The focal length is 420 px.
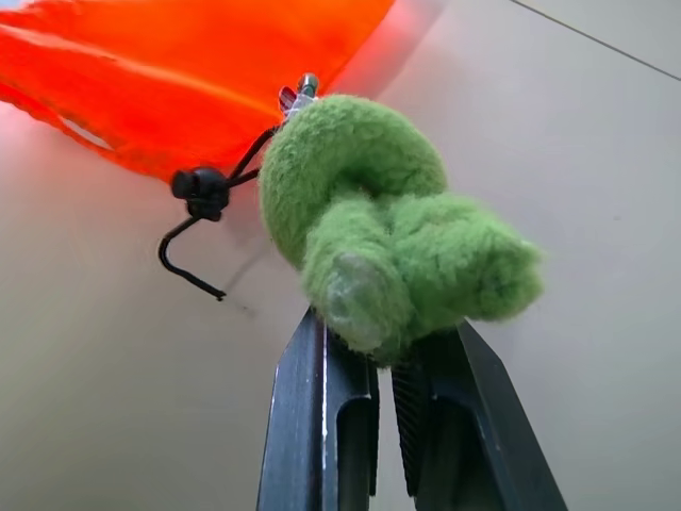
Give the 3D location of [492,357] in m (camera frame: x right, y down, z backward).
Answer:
(0.026, 0.017, -0.068)

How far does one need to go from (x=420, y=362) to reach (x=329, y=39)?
196 mm

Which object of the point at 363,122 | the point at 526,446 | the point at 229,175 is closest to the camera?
the point at 526,446

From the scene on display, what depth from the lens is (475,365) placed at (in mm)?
65

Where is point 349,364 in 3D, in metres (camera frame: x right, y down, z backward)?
(0.002, 0.017, -0.065)

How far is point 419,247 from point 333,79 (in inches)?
6.91

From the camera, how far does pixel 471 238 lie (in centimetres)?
5.8

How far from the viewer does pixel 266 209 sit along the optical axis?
84 millimetres

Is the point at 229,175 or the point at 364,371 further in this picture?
the point at 229,175

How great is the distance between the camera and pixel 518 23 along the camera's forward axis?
0.280 m

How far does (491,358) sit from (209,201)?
12.0 centimetres

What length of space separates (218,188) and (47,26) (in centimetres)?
12.1

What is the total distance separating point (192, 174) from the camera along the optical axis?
6.01 inches

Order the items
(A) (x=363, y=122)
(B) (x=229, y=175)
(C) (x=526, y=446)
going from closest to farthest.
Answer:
(C) (x=526, y=446), (A) (x=363, y=122), (B) (x=229, y=175)

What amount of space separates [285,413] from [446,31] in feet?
0.922

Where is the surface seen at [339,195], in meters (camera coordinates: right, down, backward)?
(0.001, -0.011, -0.081)

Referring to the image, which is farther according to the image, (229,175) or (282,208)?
(229,175)

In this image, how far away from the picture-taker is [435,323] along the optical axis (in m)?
0.064

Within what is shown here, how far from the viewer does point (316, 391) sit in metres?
0.061

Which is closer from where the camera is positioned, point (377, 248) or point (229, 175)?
point (377, 248)

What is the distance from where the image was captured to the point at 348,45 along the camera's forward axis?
0.712 ft

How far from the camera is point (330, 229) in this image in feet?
0.226

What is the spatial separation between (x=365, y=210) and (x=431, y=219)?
1.4cm
